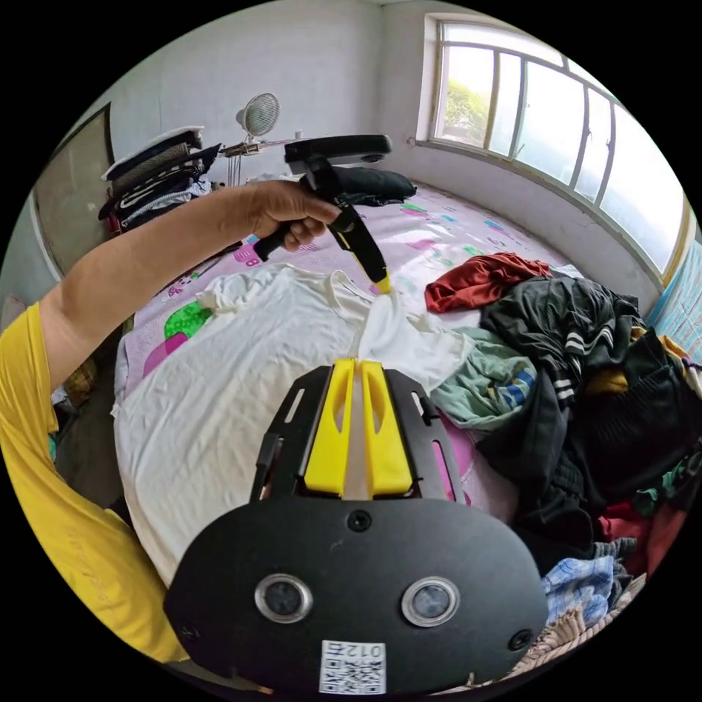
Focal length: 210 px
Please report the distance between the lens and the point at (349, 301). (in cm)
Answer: I'd say 42.7 centimetres.
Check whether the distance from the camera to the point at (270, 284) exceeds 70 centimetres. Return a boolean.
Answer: False
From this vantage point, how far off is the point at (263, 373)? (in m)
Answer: The point at (263, 373) sits about 0.327 metres away.
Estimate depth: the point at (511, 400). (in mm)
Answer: Roughly 257 millimetres.
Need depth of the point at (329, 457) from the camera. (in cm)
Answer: That's 6.5 centimetres.
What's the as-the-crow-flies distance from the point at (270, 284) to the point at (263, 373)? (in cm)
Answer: ~24.0 centimetres
